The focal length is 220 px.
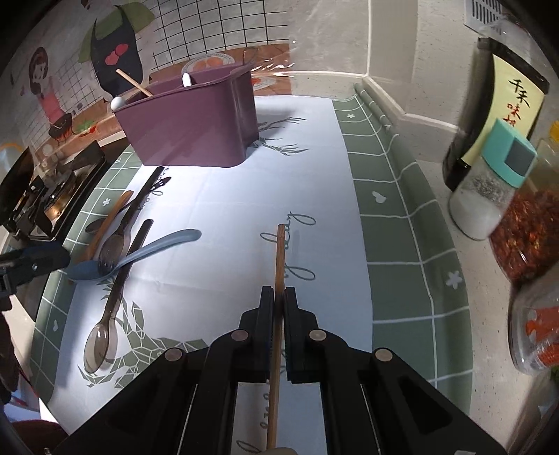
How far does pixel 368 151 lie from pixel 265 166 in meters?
0.13

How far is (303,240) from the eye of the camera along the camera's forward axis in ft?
0.56

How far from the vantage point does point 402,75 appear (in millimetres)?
174

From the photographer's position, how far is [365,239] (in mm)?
166

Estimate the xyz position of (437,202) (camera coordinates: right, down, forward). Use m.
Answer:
(0.140, -0.031, 0.150)

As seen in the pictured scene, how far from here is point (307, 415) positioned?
0.321 ft

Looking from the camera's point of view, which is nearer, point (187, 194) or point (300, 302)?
point (300, 302)

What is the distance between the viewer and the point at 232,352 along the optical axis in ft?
0.21

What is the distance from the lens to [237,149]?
0.22 meters

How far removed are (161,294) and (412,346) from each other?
193 mm

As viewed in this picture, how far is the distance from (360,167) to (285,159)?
8.5cm

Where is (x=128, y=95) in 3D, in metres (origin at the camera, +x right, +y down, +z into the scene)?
(-0.369, -0.350, 0.342)

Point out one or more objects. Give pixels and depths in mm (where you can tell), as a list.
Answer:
- salt shaker (489, 185)
- green-bordered mat (394, 217): 175 mm
- wooden chopstick (280, 252): 148 mm
- dark sauce bottle (495, 116)

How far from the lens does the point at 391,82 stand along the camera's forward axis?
212 millimetres

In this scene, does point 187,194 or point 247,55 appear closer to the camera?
point 187,194

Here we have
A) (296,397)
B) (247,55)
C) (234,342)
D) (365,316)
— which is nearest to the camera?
(234,342)

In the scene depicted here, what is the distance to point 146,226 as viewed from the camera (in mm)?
196

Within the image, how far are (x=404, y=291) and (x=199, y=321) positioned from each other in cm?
15.1
